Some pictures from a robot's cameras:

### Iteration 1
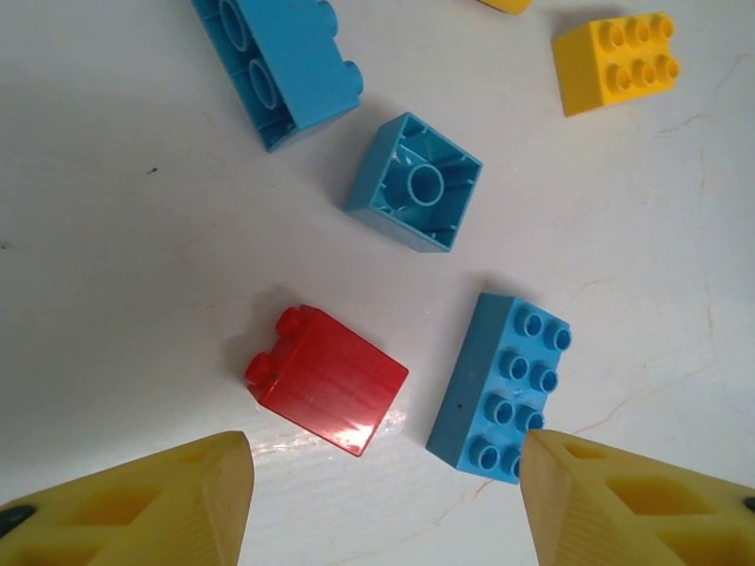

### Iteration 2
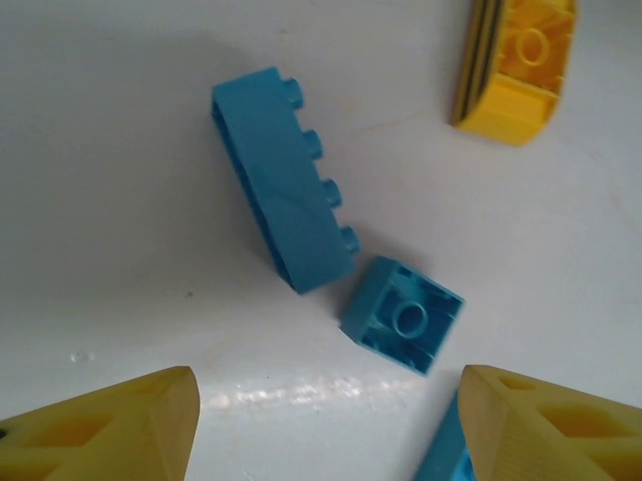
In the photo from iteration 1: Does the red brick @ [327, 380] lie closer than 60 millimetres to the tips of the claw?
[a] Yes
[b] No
a
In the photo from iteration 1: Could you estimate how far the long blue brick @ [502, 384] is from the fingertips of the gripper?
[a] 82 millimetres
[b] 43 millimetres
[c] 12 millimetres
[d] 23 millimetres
a
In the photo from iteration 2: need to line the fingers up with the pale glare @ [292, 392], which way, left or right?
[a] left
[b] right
a
